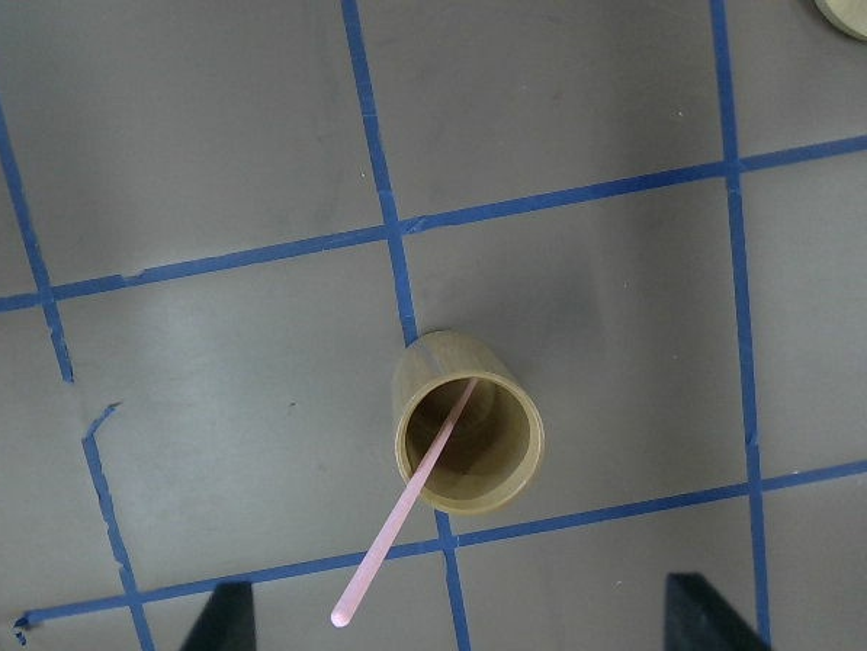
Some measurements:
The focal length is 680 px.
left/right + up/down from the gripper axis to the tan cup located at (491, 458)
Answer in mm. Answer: Right: 41 millimetres, down: 38 millimetres
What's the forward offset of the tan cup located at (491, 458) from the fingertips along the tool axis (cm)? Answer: 25.5 centimetres
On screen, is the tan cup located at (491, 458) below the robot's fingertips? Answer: No
